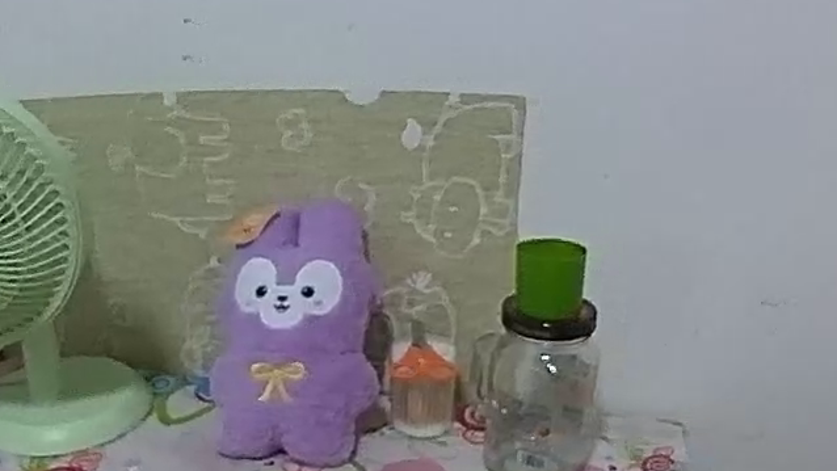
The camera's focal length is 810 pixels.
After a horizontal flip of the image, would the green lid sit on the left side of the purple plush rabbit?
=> yes
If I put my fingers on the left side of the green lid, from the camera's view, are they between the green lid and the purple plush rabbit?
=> yes
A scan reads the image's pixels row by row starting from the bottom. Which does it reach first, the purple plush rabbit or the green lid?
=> the purple plush rabbit
